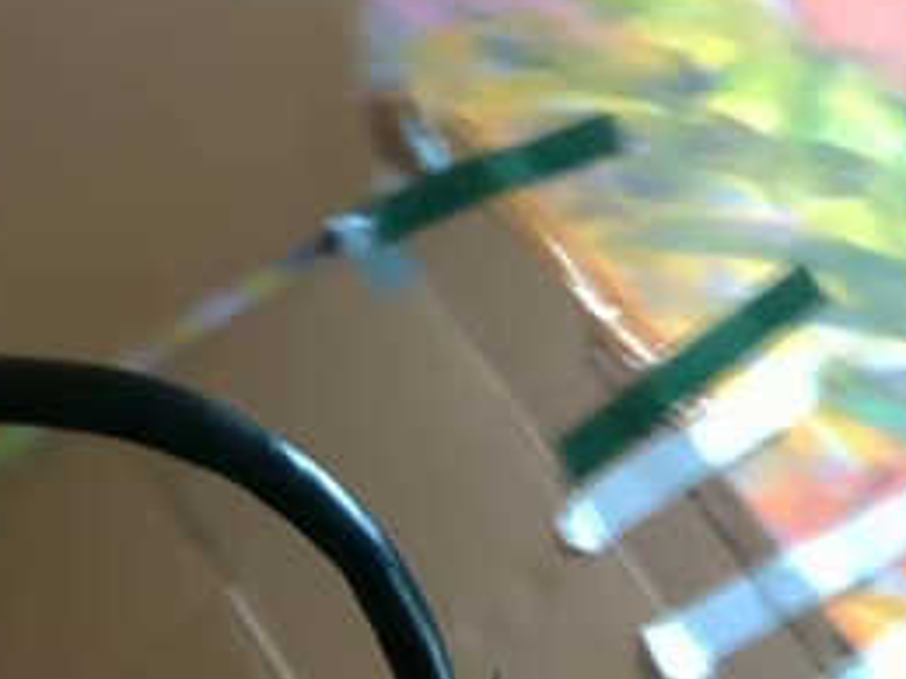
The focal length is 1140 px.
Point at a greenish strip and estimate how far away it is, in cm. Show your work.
Position in the image: (792, 299)
Edges: (564, 463), (815, 284)
Span in pixels = √((815 - 564)² + (463 - 284)²) = 308 px
Actual span ≈ 30.6 cm
Depth = focal length × actual span / span in pixels = 1140 × 30.6 / 308 = 113.3 cm
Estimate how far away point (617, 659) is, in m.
1.002
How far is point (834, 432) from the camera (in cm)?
106.6
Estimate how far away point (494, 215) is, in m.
1.107
